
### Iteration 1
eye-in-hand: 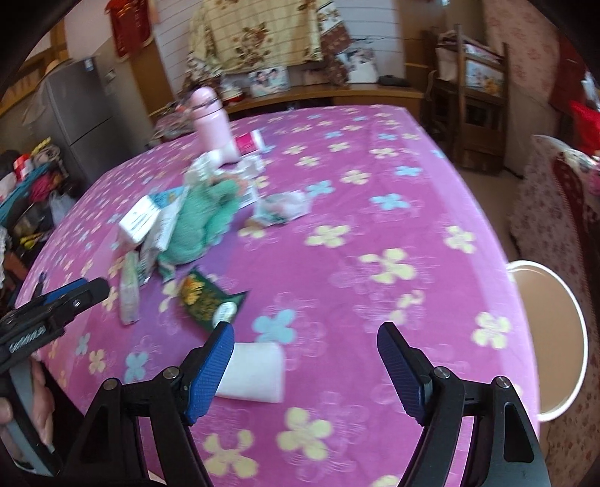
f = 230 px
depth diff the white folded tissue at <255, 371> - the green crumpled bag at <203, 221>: -8.4 cm.
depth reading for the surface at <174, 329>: 19.4 cm.
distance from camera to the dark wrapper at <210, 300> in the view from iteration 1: 17.7 cm.

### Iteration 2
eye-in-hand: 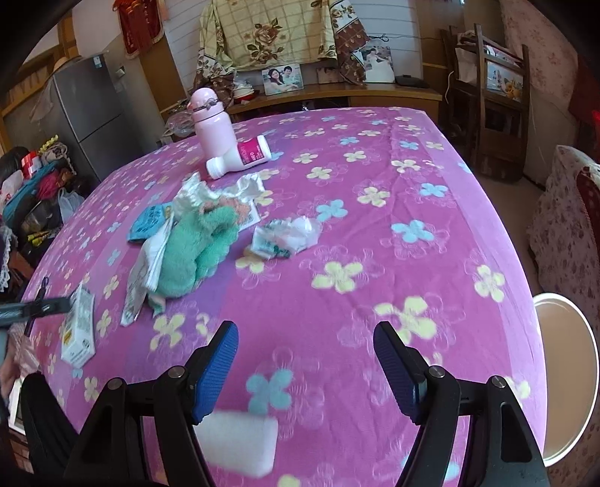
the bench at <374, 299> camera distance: 17.8 cm.
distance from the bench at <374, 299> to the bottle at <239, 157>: 30.8 cm.

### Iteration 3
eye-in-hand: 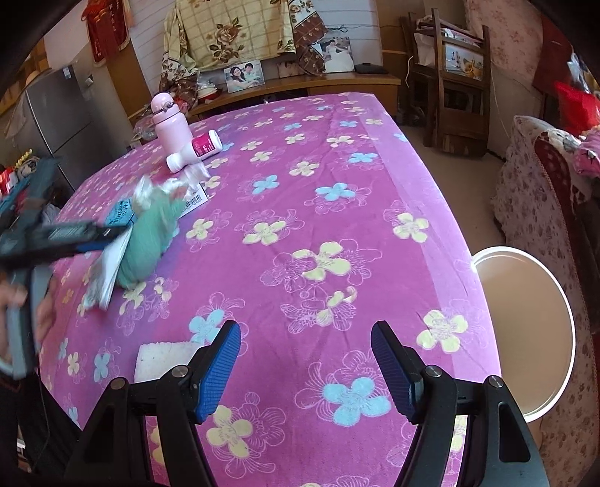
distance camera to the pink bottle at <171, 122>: 32.8 cm.
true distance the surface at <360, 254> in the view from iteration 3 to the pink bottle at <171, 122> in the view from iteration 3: 42.5 cm.
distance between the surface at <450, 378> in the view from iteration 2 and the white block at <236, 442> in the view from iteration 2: 11.8 cm.
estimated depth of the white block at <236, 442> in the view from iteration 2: 10.2 cm.
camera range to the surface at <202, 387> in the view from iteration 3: 6.8 cm.
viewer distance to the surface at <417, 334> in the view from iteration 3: 14.8 cm.
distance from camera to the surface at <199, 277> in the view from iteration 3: 21.2 cm.
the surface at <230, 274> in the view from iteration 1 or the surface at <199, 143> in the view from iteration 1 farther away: The surface at <199, 143> in the view from iteration 1.
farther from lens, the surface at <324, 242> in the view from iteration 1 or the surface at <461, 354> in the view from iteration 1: The surface at <324, 242> in the view from iteration 1.
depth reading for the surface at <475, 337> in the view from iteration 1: 14.3 cm.
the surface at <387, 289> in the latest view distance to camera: 17.3 cm.
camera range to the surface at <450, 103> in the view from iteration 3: 88.0 cm.
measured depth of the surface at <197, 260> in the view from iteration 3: 22.6 cm.
